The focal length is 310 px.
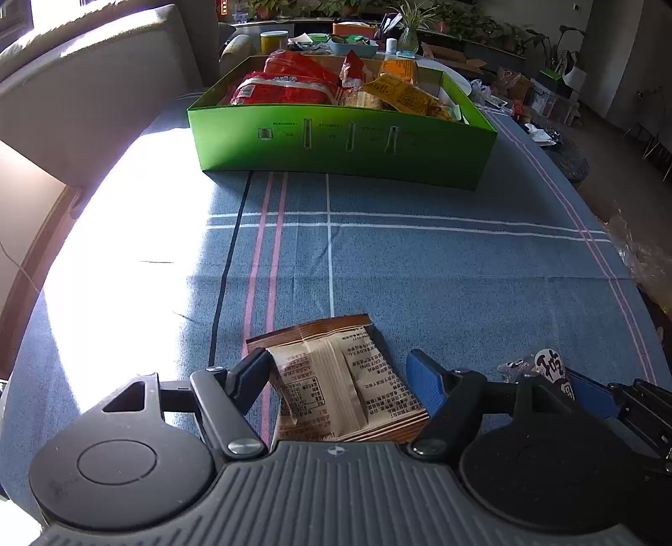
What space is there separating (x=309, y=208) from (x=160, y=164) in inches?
7.23

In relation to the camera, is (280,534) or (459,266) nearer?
(280,534)

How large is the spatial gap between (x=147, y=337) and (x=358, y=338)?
5.15 inches

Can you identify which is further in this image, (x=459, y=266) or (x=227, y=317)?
(x=459, y=266)

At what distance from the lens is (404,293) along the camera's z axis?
0.202 meters

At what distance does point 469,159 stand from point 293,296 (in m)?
0.197

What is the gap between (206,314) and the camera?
0.184 metres

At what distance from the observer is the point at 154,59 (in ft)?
1.196

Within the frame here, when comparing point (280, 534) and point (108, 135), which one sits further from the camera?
point (108, 135)

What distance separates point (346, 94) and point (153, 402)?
0.320 metres

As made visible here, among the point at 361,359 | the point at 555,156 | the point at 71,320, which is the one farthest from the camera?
the point at 555,156

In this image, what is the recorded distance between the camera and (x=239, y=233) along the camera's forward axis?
226 mm

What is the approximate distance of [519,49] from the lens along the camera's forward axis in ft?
6.053

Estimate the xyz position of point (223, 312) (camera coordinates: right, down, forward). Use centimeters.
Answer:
(-6.9, 1.9, 18.5)

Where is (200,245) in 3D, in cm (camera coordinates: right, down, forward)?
(-10.1, -2.6, 21.8)

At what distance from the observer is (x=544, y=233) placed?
252mm

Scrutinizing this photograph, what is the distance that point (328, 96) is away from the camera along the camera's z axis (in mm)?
266

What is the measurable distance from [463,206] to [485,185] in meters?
0.056

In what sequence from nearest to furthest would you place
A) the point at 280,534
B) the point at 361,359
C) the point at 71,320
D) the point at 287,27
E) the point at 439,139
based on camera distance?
the point at 280,534, the point at 361,359, the point at 71,320, the point at 439,139, the point at 287,27

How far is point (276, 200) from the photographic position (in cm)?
25.1

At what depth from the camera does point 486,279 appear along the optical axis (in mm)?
213

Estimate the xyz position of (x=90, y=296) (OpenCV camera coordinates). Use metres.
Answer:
(-0.184, 0.011, 0.183)

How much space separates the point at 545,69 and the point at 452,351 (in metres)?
2.984
